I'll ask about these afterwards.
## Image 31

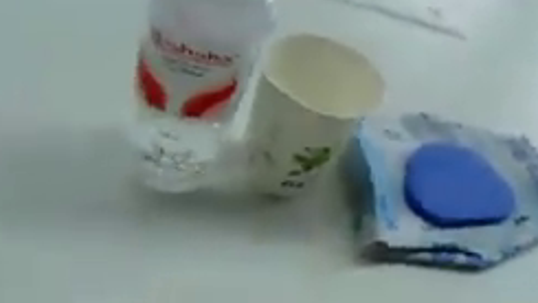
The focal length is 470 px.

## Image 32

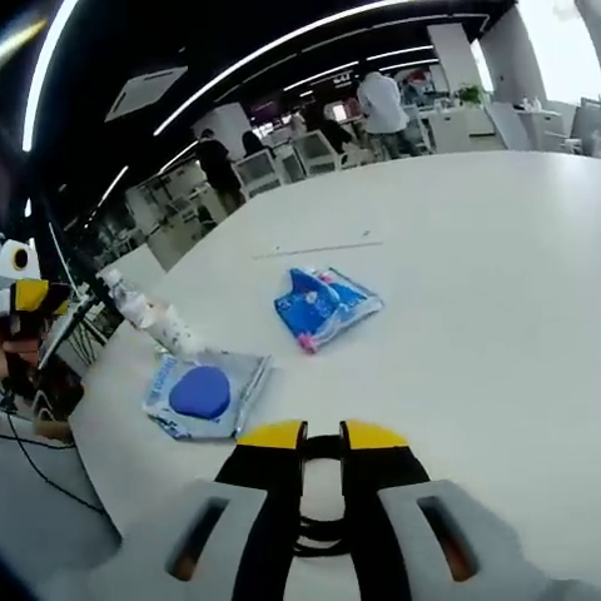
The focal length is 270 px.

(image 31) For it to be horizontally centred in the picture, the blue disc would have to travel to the left.
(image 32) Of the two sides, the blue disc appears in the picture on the left.
